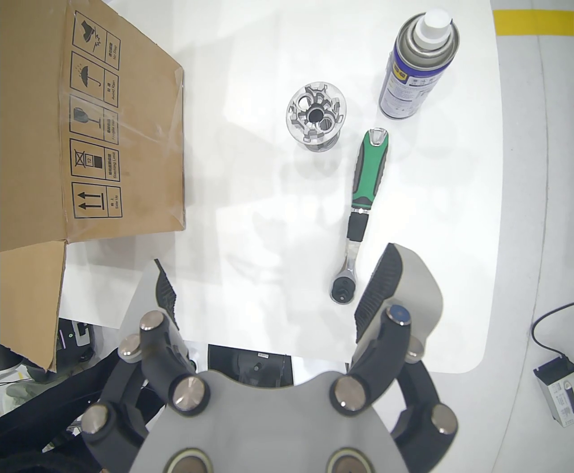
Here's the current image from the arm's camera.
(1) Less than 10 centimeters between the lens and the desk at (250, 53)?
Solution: No.
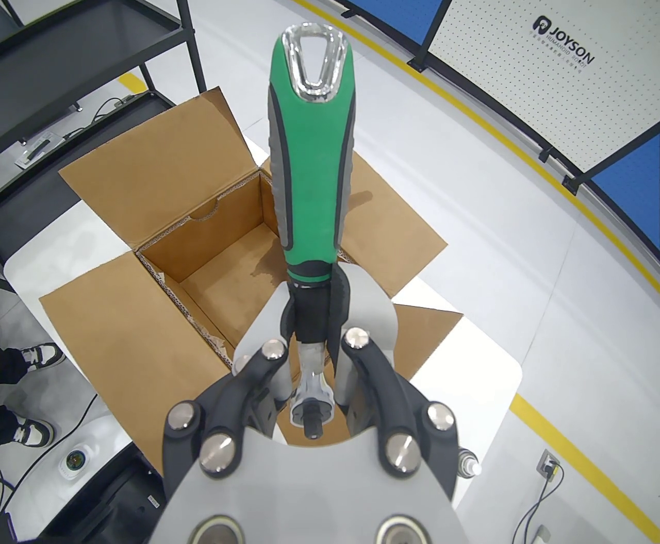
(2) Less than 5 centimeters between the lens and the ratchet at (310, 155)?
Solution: No.
